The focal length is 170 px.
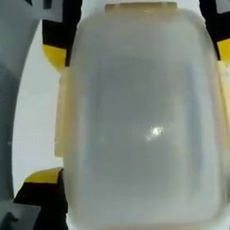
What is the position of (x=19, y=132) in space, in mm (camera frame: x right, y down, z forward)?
(-127, 27, 199)

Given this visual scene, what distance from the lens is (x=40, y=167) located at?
0.186 m

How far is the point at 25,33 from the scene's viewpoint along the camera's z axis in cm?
23.0

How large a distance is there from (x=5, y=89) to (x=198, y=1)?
32.5cm

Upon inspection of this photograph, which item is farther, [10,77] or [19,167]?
[10,77]

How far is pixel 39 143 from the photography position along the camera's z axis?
0.191 m

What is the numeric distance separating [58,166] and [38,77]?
0.378 feet

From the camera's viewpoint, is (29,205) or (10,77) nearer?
(29,205)

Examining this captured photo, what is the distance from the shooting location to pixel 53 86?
7.98 inches

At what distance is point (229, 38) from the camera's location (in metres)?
0.098

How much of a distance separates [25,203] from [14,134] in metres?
0.157

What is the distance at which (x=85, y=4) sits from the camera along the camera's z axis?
226mm

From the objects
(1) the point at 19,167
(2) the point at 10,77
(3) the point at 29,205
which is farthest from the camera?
(2) the point at 10,77

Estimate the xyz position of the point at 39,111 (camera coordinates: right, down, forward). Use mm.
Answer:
(-95, -1, 199)

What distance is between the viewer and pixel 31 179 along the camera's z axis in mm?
96

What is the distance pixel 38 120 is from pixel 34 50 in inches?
4.24

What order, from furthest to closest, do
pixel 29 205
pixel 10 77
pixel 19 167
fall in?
pixel 10 77
pixel 19 167
pixel 29 205

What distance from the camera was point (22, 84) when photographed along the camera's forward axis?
0.213 metres

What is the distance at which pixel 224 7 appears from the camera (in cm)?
7.6

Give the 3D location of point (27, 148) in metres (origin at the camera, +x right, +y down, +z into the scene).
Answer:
(-0.112, 0.045, 0.193)

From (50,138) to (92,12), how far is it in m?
0.185
